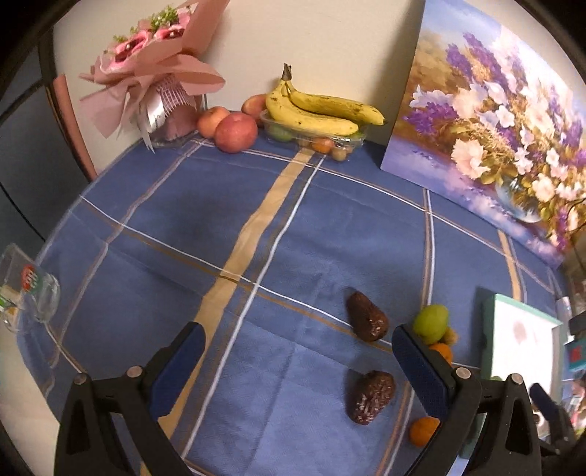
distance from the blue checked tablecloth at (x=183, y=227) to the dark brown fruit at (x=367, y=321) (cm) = 24.5
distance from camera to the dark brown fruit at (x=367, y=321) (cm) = 20.1
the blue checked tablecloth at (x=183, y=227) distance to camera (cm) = 26.5
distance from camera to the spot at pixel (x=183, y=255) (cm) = 24.5
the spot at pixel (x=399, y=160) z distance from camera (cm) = 33.6
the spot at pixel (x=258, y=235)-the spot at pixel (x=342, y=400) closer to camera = spot at pixel (x=342, y=400)
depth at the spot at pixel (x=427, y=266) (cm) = 26.2
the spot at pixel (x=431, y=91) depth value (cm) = 23.1
